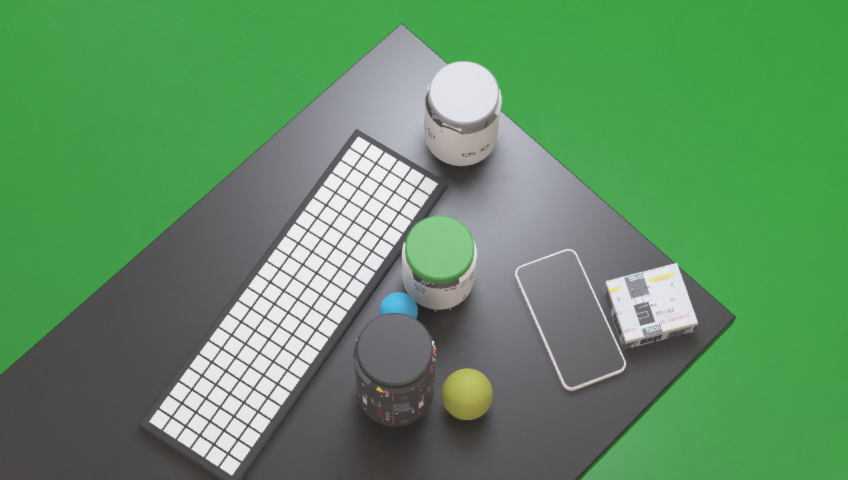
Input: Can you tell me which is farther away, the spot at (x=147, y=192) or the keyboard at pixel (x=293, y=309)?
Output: the spot at (x=147, y=192)
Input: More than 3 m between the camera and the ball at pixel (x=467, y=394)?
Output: no
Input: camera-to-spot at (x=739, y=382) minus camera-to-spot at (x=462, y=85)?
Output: 0.80 m
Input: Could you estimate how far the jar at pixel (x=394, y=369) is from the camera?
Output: 1.77 m
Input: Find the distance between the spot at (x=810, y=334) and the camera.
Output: 2.77 m
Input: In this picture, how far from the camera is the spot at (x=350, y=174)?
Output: 2.00 m
